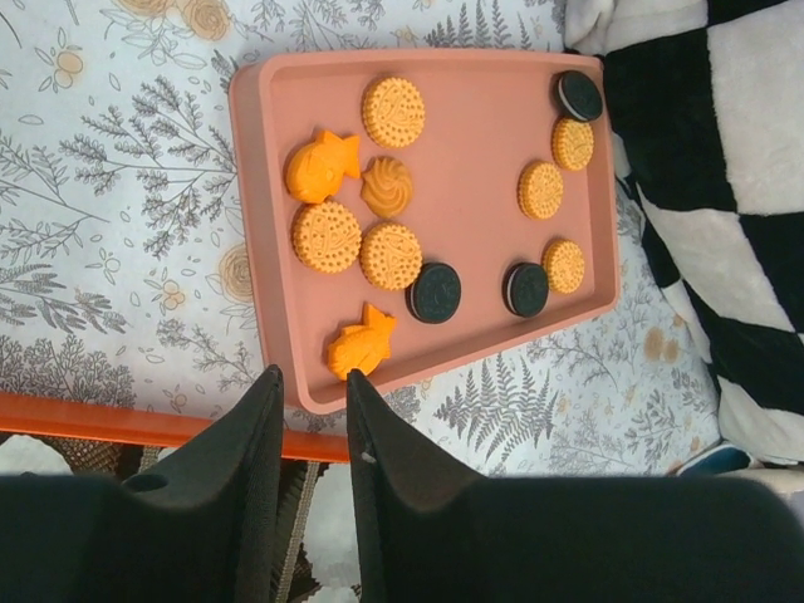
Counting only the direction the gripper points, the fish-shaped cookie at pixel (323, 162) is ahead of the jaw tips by 0.207 m.
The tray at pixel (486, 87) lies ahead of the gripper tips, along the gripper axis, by 0.323 m.
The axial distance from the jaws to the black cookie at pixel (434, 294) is 0.183 m.
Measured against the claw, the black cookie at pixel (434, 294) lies right.
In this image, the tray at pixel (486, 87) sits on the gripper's right.
